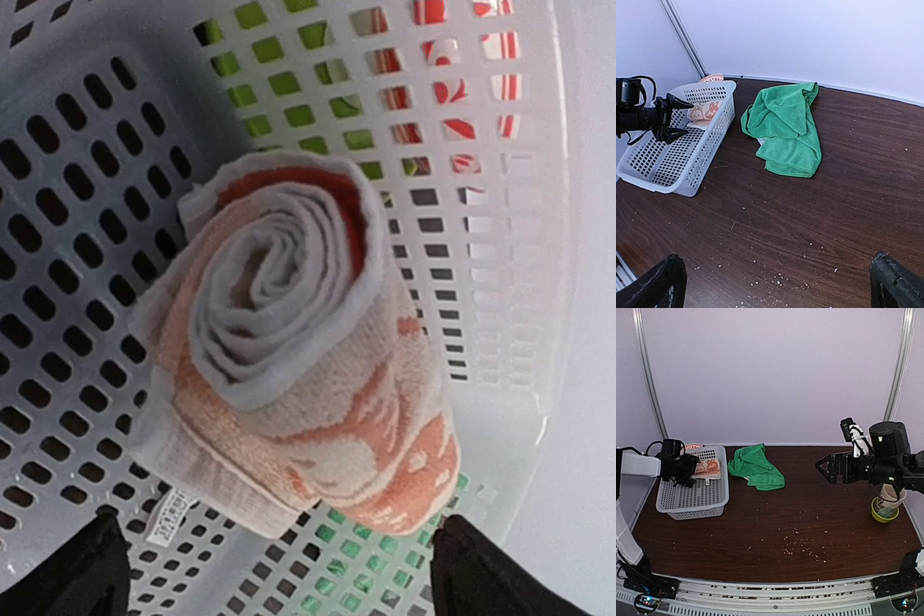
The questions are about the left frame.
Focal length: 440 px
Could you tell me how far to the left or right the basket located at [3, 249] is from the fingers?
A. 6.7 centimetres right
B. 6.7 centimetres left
B.
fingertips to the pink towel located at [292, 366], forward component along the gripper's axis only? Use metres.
0.014 metres.
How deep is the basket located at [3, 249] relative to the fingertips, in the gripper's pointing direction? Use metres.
0.027 metres.
